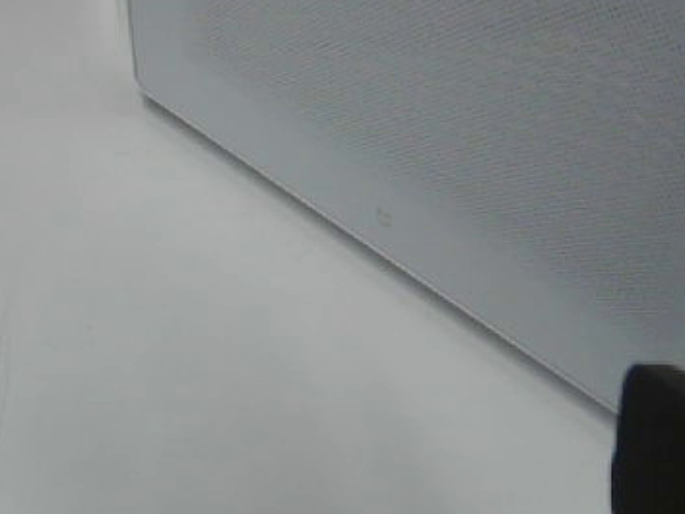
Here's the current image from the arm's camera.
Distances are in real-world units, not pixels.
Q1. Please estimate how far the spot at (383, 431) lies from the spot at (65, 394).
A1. Estimated: 139 mm.

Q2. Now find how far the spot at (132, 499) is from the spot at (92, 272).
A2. Straight line: 122 mm.

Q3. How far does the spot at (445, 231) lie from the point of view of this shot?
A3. I'd estimate 429 mm.

